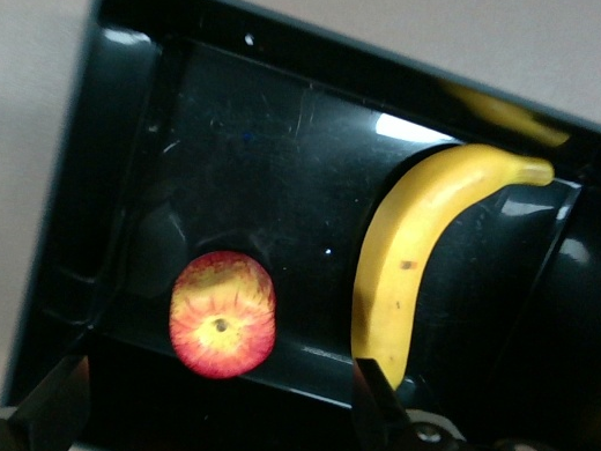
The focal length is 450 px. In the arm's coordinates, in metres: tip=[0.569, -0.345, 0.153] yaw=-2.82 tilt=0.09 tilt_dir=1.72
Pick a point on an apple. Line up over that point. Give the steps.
Apple: at (223, 301)
Where the gripper would land: (233, 291)
Error right in the image: about -0.005 m
Error up in the image: about -0.005 m
Image right, in the arm's axes = (cos(yaw), sin(yaw)) = (cos(-2.82), sin(-2.82)) = (-0.949, -0.316)
Image up, in the arm's axes = (-sin(yaw), cos(yaw)) = (0.316, -0.949)
Move = error right * image right + error up * image up = -0.005 * (-0.949, -0.316) + (-0.005) * (0.316, -0.949) = (0.003, 0.006) m
New position = tip + move = (0.569, -0.345) + (0.003, 0.006) = (0.572, -0.339) m
Length of the move = sqrt(0.003^2 + 0.006^2) = 0.007 m
Lined up before the move (within 0.02 m)? 0.007 < 0.02, so yes
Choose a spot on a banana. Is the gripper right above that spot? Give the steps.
Banana: at (459, 176)
Where the gripper would land: (233, 291)
Error right in the image: about 0.137 m
Error up in the image: about 0.063 m
Image right, in the arm's axes = (cos(yaw), sin(yaw)) = (cos(-2.82), sin(-2.82)) = (-0.949, -0.316)
Image up, in the arm's axes = (-sin(yaw), cos(yaw)) = (0.316, -0.949)
Move = error right * image right + error up * image up = 0.137 * (-0.949, -0.316) + 0.063 * (0.316, -0.949) = (-0.110, -0.103) m
New position = tip + move = (0.569, -0.345) + (-0.110, -0.103) = (0.459, -0.448) m
Length of the move = sqrt((-0.110)^2 + (-0.103)^2) = 0.151 m
Lined up (within 0.02 m)? 0.151 >= 0.02, so no
